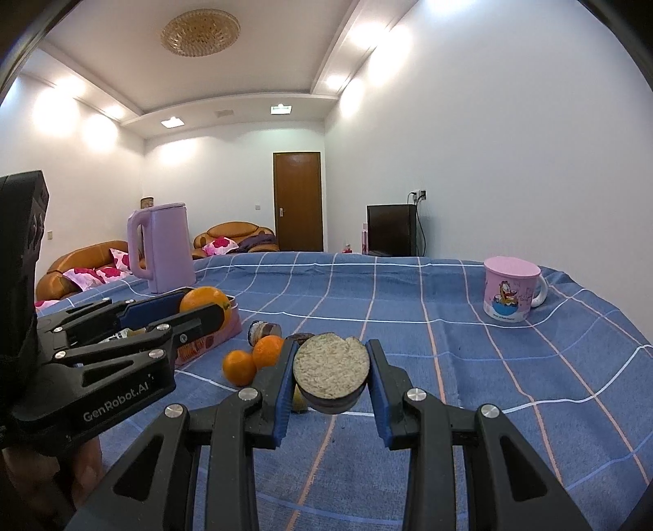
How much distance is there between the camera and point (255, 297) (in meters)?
0.466

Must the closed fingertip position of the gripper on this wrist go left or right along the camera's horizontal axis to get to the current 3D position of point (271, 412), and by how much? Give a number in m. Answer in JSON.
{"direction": "left", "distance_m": 0.019}

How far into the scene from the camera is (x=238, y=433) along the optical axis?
5.6 centimetres

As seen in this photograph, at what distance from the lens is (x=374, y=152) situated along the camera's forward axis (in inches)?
89.92

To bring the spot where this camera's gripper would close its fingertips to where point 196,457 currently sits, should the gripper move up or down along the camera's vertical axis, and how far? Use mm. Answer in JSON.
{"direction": "down", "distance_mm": 19}

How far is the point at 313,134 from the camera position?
4139 mm

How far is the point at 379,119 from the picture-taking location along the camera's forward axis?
2.044 meters

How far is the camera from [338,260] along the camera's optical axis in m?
0.522

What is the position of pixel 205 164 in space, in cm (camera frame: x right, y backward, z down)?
(-223.4, -376.0, -209.0)

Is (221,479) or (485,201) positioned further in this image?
(485,201)

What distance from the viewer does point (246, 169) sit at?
13.093 ft

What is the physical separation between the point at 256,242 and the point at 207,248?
0.755m

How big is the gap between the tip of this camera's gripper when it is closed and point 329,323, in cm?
22.4

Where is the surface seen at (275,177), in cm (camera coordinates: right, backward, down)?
(-96.5, -417.2, -185.5)

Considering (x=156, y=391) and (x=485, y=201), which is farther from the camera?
(x=485, y=201)

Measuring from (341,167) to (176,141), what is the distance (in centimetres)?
315.9

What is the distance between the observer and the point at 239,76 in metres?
2.371

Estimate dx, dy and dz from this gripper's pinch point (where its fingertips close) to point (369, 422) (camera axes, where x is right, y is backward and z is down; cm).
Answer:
(3.0, -3.9, 7.2)

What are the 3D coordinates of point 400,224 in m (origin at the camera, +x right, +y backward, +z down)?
(0.512, -1.734, -0.410)

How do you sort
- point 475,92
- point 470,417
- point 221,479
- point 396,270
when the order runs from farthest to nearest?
point 475,92 → point 396,270 → point 470,417 → point 221,479

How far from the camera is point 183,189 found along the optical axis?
3744 mm

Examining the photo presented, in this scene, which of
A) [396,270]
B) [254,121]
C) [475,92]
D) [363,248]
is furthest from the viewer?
[254,121]

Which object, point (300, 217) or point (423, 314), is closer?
point (423, 314)

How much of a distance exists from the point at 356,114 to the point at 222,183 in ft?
8.649

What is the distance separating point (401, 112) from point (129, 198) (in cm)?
425.8

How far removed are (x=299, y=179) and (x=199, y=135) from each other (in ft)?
7.042

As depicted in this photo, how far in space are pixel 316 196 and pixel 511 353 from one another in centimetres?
455.6
